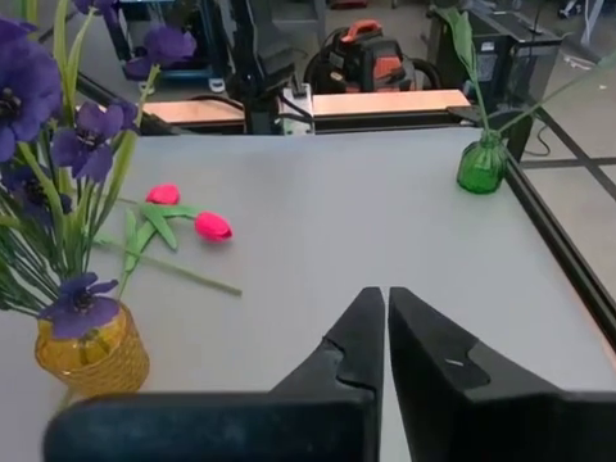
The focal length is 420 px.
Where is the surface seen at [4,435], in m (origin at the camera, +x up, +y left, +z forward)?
(-0.176, 0.259, 0.378)

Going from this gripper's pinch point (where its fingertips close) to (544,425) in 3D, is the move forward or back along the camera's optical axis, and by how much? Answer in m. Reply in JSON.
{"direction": "back", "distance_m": 0.073}

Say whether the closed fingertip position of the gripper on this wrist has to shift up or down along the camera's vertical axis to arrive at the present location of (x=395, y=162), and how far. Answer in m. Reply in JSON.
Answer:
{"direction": "up", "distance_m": 0.124}

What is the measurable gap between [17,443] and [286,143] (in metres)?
0.50

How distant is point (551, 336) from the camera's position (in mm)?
407

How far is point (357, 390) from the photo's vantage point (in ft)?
0.19

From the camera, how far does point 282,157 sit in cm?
65.4

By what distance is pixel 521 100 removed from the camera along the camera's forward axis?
2.15 metres

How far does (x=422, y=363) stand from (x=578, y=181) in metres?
2.29

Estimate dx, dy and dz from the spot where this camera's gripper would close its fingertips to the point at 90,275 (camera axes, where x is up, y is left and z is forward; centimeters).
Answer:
(-0.2, 12.4, 10.0)

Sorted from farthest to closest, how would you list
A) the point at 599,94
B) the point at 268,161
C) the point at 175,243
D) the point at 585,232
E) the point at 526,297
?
1. the point at 599,94
2. the point at 585,232
3. the point at 268,161
4. the point at 175,243
5. the point at 526,297

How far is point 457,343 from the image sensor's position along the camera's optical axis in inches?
2.79

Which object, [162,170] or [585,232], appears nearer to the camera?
[162,170]

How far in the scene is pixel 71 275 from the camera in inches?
10.03

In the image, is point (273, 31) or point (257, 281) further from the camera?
point (273, 31)

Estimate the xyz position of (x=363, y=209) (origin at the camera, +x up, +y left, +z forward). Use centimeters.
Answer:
(2.9, -7.7, 55.8)

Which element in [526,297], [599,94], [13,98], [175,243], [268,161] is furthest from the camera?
[599,94]

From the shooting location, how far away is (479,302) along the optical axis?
1.457 ft

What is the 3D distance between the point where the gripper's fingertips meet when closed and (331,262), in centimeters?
38.9

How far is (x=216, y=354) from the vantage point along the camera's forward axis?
419mm

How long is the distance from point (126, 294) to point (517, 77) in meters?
2.20

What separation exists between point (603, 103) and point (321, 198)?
111.14 inches

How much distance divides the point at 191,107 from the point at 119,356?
0.53 meters

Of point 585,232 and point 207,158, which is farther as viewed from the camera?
point 585,232

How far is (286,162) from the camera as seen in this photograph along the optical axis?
644 mm

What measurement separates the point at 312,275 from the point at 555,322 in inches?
10.67

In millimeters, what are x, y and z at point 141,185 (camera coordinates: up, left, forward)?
(65, 235, 613)
